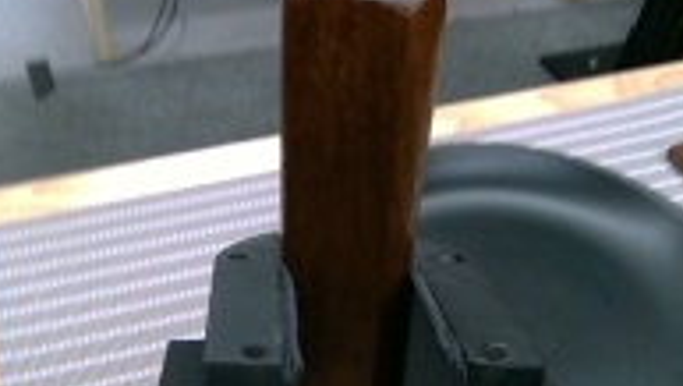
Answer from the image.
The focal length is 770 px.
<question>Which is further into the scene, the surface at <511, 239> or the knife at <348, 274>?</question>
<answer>Probably the surface at <511, 239>.</answer>
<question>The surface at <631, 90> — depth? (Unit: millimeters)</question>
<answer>Maybe 521 millimeters.</answer>
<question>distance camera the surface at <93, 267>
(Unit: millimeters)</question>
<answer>It's 365 millimeters away.</answer>
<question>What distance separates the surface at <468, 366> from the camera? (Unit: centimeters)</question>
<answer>7.4 centimeters or so.</answer>
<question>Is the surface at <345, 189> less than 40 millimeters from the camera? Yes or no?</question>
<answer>no</answer>
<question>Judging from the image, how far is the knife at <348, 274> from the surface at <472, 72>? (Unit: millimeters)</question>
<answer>I'd say 1729 millimeters.</answer>
